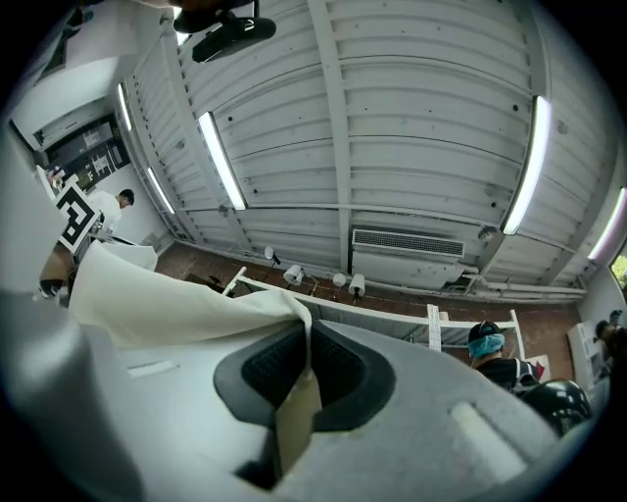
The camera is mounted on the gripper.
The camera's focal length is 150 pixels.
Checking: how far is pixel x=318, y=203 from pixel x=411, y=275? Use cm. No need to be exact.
141

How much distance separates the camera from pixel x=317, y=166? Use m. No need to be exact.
1.43

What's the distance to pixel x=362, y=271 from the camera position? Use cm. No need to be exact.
181

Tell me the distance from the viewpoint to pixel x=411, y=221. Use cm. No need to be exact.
145

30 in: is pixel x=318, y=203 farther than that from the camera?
yes

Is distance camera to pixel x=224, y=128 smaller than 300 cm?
yes

